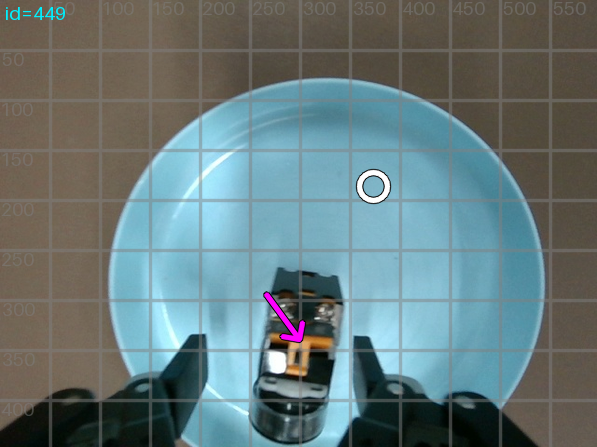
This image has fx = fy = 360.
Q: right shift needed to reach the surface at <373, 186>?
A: yes
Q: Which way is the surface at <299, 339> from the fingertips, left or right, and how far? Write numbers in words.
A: right one centimetre
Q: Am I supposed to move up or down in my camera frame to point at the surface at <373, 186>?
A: up
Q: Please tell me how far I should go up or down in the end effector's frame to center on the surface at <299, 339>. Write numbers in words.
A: up two centimetres
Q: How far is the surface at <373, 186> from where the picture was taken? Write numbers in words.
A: sixteen centimetres
